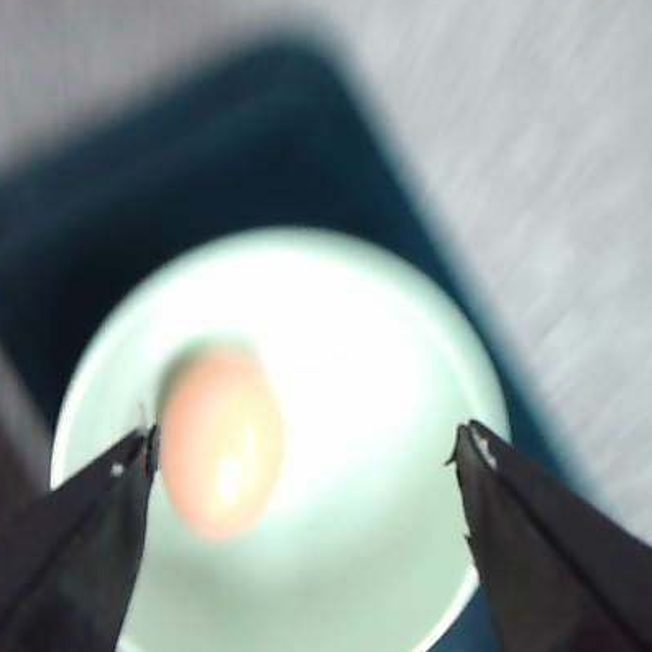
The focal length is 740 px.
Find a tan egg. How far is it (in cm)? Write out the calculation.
Position in the image: (222, 422)
Edges: (221, 348), (221, 539)
Apparent size = 539 - 348 = 191 px
Actual size ≈ 6.5 cm
Depth = focal length · actual size / apparent size = 740 · 6.5 / 191 = 25.2 cm
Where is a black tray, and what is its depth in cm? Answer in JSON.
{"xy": [258, 143], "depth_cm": 29.3}
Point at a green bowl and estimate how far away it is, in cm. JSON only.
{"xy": [353, 567], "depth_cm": 26.9}
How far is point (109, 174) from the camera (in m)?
0.28
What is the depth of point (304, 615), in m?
0.26
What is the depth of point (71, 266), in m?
0.28
